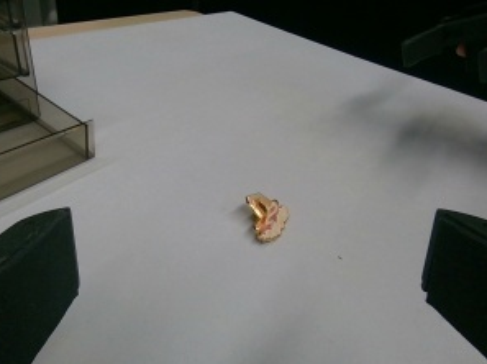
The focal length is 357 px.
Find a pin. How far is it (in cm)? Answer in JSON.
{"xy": [267, 218], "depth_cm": 22.7}
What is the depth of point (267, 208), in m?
0.232
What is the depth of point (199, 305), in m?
0.181
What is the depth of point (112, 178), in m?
0.248
